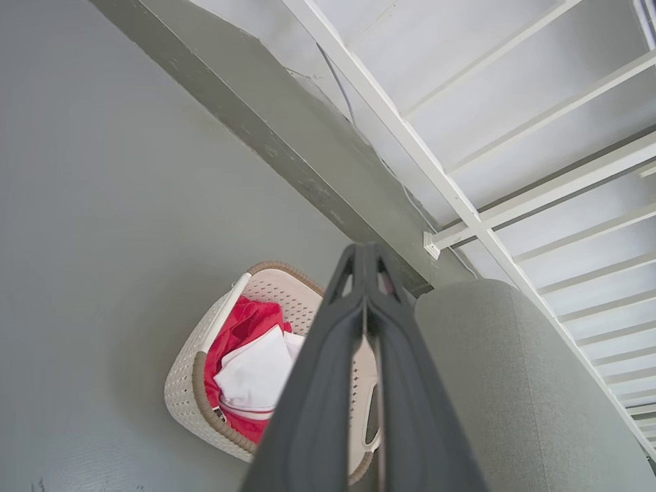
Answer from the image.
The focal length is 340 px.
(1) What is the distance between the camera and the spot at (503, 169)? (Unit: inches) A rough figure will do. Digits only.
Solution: 40
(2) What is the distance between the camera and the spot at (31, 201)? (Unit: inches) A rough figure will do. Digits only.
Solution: 17
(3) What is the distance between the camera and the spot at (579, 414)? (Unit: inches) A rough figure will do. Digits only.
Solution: 21
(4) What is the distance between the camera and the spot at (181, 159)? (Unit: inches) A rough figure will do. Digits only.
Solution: 24
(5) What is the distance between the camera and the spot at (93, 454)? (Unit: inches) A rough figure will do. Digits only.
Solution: 15
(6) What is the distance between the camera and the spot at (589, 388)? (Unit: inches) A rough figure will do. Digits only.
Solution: 25
